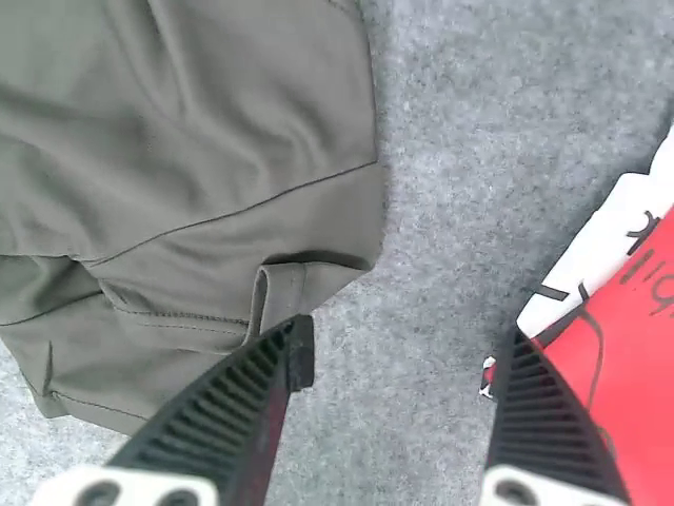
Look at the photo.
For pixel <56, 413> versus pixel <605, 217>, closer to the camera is pixel <605, 217>.
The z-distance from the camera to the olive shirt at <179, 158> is 208 millimeters.
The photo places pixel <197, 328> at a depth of 236 millimeters.
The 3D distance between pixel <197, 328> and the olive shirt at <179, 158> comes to 83 millimeters.
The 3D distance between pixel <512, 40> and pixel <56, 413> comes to 283 millimeters.
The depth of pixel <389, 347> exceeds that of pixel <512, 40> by 43 millimeters.
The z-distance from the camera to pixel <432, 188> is 214 millimeters.
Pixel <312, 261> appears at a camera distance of 223 millimeters.
